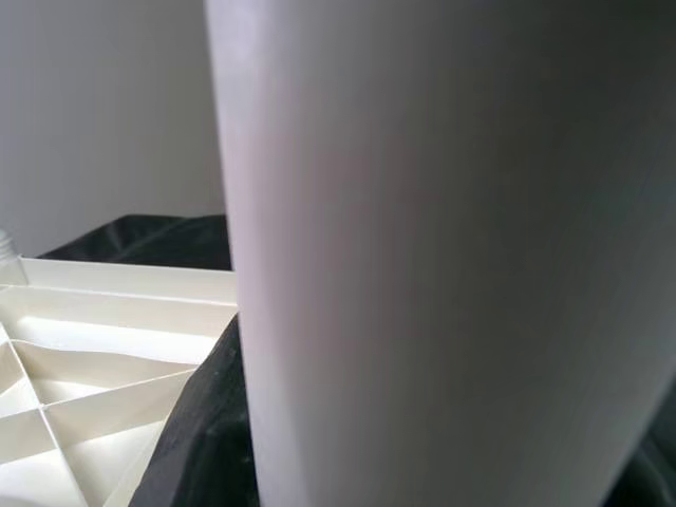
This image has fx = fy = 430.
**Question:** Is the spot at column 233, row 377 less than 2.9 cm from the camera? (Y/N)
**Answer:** N

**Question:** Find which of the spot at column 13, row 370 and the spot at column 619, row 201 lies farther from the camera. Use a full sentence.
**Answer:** Of the spot at column 13, row 370 and the spot at column 619, row 201, the one farther from the camera is the spot at column 13, row 370.

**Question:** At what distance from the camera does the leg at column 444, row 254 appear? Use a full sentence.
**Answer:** The camera is separated from the leg at column 444, row 254 by 4.5 cm.

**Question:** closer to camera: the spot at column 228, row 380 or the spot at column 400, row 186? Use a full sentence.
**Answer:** Out of the spot at column 228, row 380 and the spot at column 400, row 186, closest to the camera is the spot at column 400, row 186.

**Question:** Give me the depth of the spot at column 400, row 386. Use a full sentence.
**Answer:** Looking through the camera, the spot at column 400, row 386 is about 5.1 cm away.

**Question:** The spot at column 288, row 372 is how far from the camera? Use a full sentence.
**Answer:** The camera sees the spot at column 288, row 372 at a depth of 5.5 cm.

